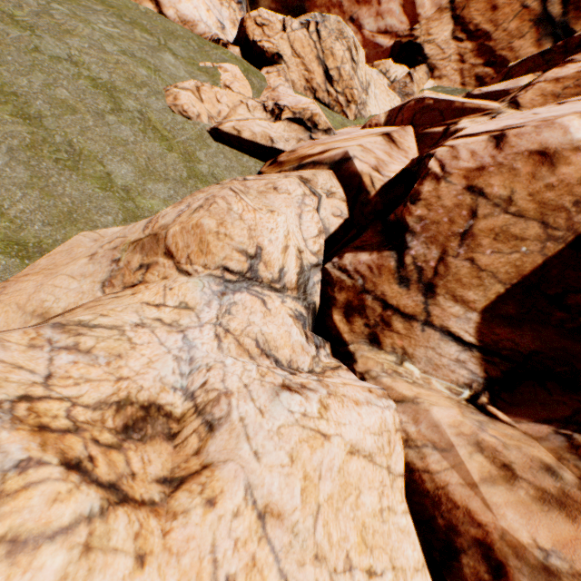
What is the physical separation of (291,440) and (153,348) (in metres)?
2.38

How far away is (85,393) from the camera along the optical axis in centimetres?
325

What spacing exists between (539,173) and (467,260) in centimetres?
210

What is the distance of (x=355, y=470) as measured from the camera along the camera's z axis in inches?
158

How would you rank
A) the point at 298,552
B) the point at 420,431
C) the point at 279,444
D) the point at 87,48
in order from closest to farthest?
the point at 298,552, the point at 279,444, the point at 420,431, the point at 87,48

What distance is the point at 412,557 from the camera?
385 centimetres

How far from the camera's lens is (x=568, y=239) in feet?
18.7

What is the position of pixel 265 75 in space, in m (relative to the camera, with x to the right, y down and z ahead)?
(-1.44, -12.39, 16.77)

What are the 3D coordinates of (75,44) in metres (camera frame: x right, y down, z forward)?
(-8.46, -9.67, 11.45)

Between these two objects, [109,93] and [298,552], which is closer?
[298,552]

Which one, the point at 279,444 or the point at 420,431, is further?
the point at 420,431

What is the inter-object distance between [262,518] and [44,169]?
1055 centimetres

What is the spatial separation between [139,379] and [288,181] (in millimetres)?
6299

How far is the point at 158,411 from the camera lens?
12.3 ft

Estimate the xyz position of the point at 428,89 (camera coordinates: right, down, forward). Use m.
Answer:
(11.51, -16.72, 24.16)

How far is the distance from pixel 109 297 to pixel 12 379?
3.11 metres

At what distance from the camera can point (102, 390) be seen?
3.38m

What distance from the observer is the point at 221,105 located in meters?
13.1

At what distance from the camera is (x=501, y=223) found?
228 inches

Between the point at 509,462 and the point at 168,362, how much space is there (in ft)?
16.5

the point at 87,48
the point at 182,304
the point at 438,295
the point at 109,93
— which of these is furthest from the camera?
the point at 87,48

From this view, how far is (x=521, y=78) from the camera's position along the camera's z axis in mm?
11633

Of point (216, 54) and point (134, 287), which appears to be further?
point (216, 54)
